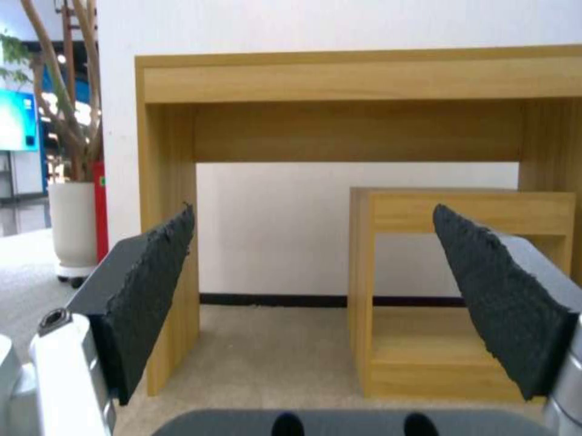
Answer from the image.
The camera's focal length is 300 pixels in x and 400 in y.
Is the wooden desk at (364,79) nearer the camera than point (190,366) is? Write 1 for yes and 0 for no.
1
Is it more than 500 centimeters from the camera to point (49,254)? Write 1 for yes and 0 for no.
0
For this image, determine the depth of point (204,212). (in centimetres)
The estimated depth of point (204,212) from the camera is 144.5 centimeters.
